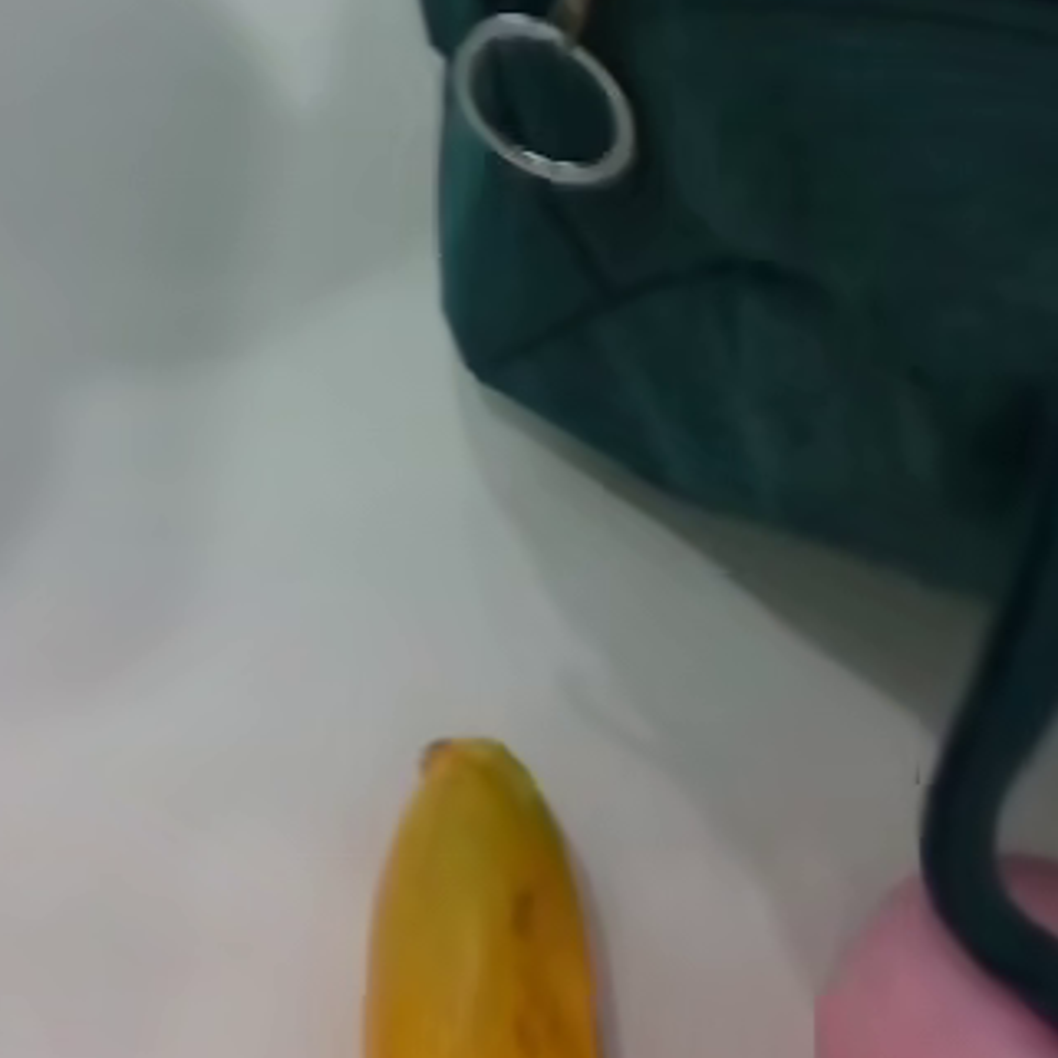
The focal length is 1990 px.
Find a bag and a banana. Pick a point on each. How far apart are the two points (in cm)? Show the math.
Bag: pixel (1006, 163), depth ~ 23.8 cm
Banana: pixel (479, 977), depth ~ 30.6 cm
Offset across the image ~ 13.5 cm
Depth offset = 30.6 - 23.8 = 6.8 cm
Distance = sqrt(offset across the image**2 + depth offset**2) = sqrt(13.5**2 + 6.8**2) = 15.1 cm
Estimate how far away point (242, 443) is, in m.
0.387
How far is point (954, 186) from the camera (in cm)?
24.2
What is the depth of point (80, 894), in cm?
33.9
